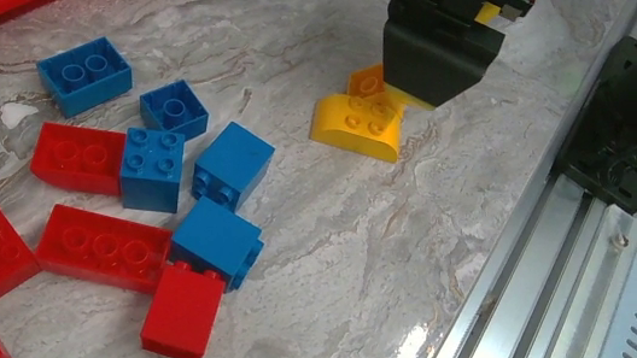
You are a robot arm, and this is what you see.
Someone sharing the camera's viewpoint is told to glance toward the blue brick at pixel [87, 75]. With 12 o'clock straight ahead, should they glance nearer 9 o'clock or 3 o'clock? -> 9 o'clock
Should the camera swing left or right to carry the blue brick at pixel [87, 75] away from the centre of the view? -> right
